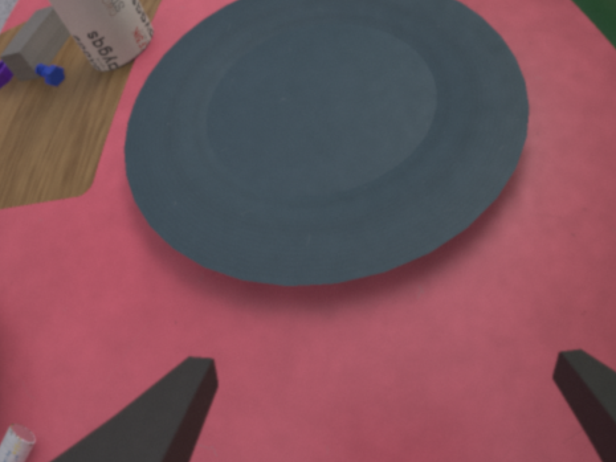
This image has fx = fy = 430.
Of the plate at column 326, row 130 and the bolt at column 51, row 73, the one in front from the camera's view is the plate.
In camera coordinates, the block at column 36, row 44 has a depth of 13.8 inches.
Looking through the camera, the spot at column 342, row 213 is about 8.8 inches away.
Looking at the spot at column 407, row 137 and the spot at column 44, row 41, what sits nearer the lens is the spot at column 407, row 137.
